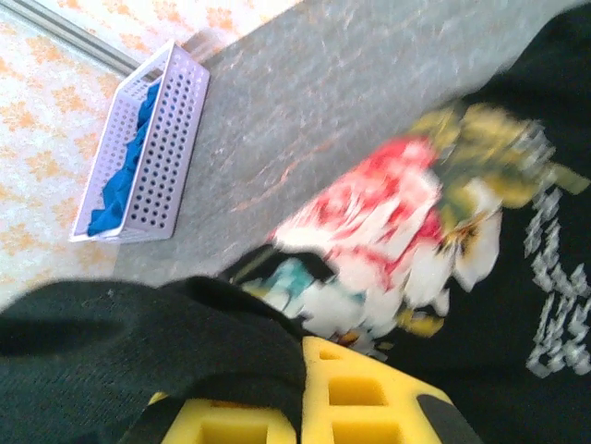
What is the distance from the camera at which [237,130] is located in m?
0.529

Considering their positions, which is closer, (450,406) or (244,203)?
(450,406)

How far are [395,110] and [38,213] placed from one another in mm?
665

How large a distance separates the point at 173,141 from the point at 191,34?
23.1 cm

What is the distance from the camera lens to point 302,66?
46.6 centimetres

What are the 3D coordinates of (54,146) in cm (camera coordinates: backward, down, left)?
(-68.7, -13.9, 47.0)

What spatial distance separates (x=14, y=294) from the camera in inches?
24.83

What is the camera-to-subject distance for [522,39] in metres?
0.277

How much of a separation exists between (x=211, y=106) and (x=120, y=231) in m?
0.255

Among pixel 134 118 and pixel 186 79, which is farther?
pixel 134 118

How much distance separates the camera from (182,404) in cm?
6.1

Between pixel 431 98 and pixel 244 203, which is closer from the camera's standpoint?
pixel 431 98

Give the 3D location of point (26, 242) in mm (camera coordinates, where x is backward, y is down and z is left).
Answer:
(-647, 43, 494)

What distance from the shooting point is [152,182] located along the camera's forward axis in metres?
0.545

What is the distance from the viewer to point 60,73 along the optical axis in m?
0.699

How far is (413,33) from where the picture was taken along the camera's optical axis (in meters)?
0.353

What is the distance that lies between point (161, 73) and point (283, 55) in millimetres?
304
